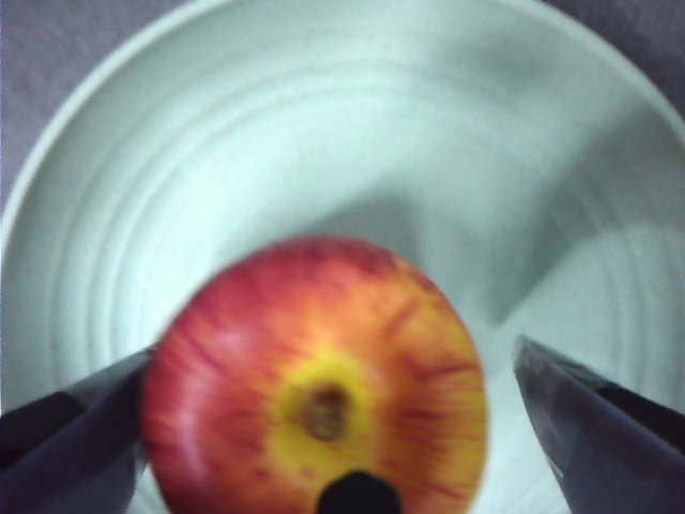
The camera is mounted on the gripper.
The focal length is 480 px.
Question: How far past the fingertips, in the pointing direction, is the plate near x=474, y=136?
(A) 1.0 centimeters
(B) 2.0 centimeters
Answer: B

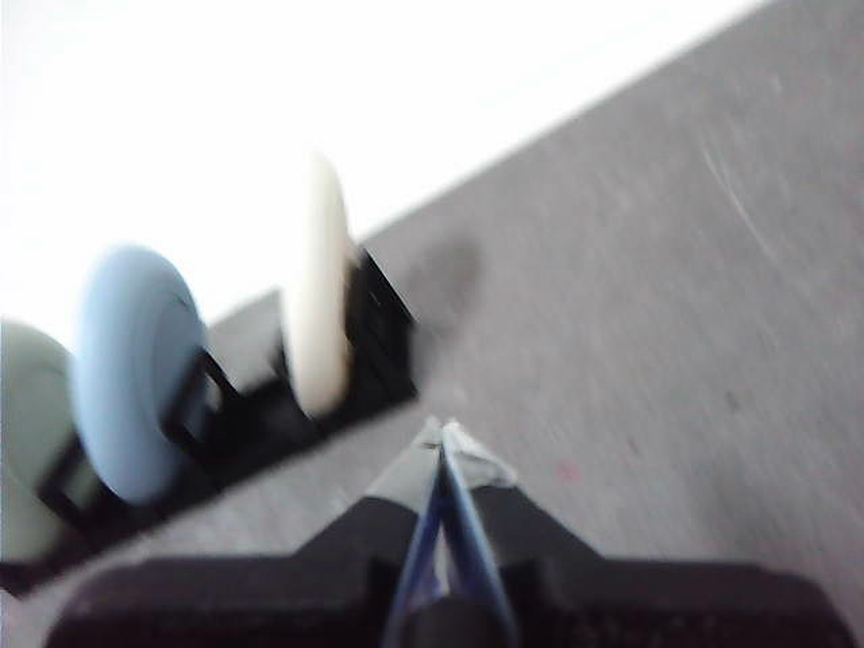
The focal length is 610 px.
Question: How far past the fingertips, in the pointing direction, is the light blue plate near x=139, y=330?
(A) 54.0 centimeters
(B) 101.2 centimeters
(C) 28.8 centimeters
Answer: C

